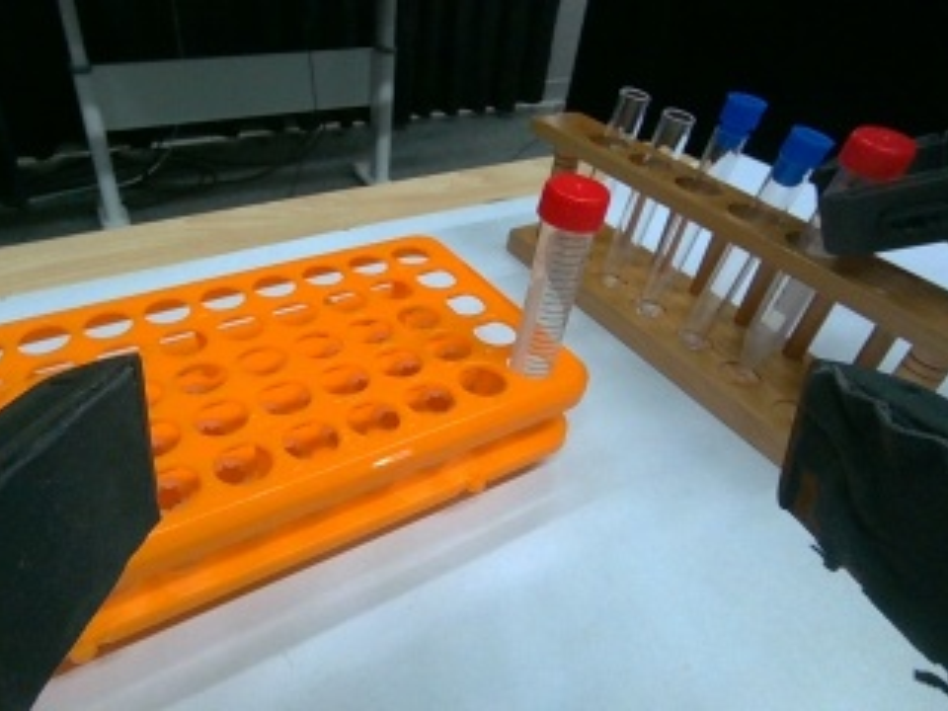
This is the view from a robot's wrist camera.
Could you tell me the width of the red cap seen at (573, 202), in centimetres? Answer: 2
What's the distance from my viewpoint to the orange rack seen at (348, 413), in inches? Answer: 9
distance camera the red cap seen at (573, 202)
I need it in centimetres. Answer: 19
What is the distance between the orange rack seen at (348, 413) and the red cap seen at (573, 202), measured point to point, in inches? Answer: 4
